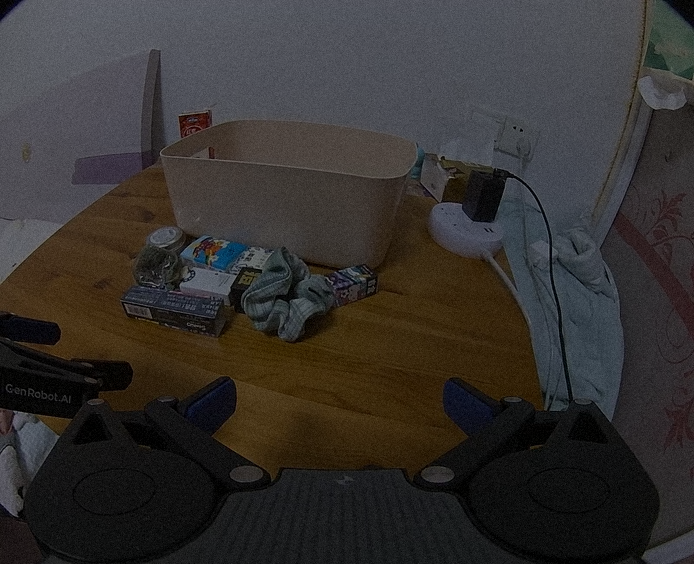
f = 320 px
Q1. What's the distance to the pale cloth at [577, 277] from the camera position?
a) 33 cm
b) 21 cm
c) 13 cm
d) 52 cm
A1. d

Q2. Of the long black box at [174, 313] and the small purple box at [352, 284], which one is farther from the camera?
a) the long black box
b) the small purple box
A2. b

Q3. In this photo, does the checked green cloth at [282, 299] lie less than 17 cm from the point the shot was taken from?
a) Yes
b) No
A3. b

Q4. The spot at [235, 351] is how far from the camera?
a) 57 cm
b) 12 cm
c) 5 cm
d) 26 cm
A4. d

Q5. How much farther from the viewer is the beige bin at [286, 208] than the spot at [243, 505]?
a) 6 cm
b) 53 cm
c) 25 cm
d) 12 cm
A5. c

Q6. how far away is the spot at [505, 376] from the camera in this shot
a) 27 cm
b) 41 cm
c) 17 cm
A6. a

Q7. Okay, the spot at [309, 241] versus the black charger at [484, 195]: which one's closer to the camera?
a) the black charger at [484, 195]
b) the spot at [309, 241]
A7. b

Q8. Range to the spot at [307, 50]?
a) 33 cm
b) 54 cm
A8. b

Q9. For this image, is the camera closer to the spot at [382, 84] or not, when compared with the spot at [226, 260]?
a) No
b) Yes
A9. a

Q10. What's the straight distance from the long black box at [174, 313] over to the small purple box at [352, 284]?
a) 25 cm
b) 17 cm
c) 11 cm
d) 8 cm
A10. b

